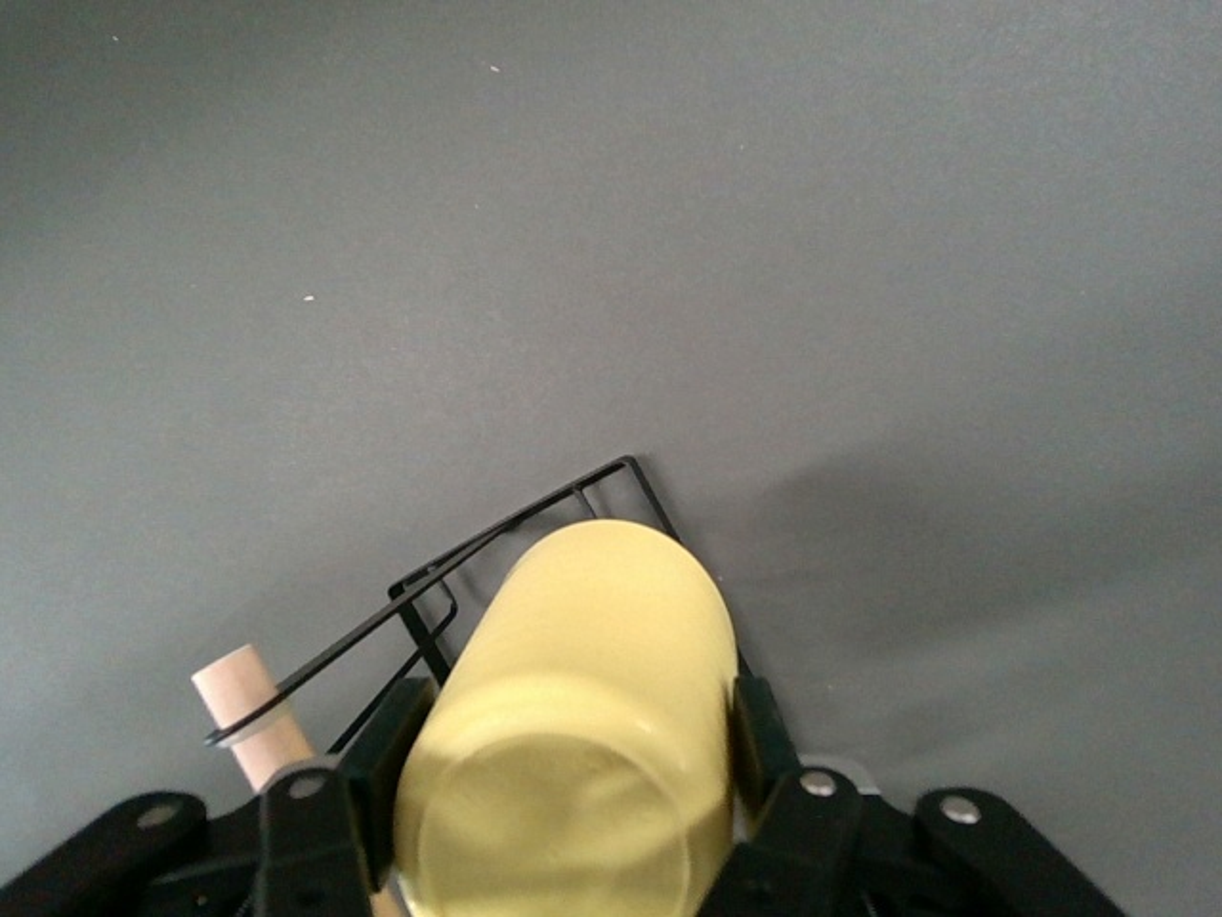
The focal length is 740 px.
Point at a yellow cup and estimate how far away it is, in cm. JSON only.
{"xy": [566, 782], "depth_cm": 11.8}
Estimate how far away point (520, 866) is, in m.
0.120
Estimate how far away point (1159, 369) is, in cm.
27.5
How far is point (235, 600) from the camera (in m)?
0.373
